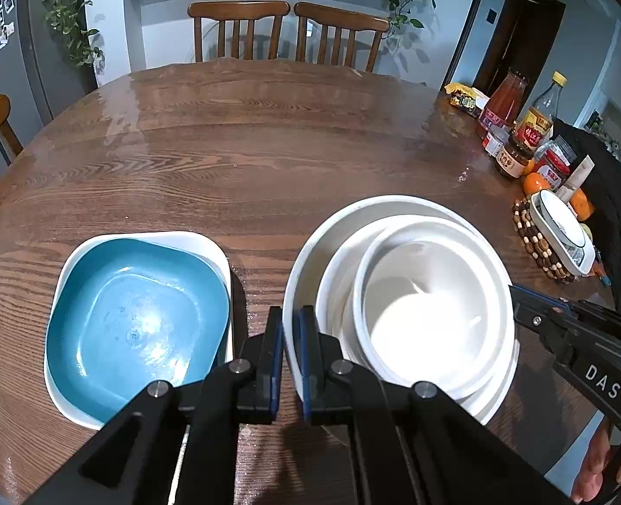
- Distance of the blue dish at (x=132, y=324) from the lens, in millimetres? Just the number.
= 150
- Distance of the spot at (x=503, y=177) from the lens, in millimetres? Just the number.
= 381
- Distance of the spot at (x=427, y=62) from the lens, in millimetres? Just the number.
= 1153
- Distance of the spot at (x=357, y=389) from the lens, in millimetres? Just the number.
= 69
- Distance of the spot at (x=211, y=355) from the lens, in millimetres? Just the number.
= 139
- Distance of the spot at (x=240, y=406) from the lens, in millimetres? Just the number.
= 64
